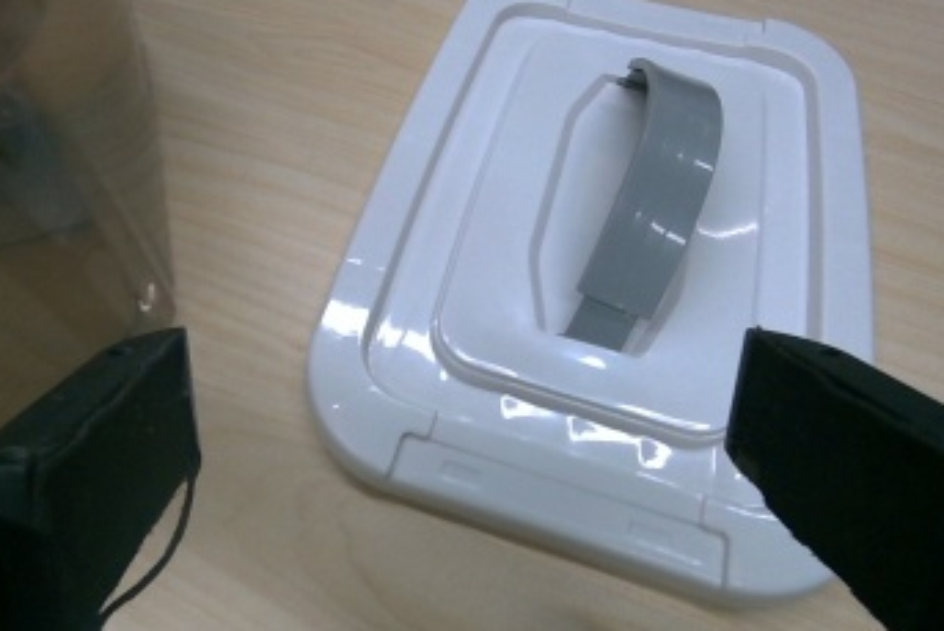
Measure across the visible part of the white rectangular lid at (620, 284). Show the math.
Physical size: about 17.2 cm
Edge pixels: (357, 232), (870, 335)
Apparent size = sqrt((870 - 357)^2 + (335 - 232)^2) = 523 px
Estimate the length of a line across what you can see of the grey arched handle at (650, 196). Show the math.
Physical size: about 9.2 cm
Edge pixels: (619, 348), (676, 76)
Apparent size = sqrt((676 - 619)^2 + (348 - 76)^2) = 278 px
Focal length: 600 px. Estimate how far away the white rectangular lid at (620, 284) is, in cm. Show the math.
Depth = focal length * physical size / apparent size = 600 * 17.2 / 523 = 19.7 cm
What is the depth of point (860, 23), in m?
0.281
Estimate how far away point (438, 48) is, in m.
0.274
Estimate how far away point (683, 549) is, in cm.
16.7
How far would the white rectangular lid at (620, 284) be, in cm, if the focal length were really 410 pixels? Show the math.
Depth = focal length * physical size / apparent size = 410 * 17.2 / 523 = 13.5 cm
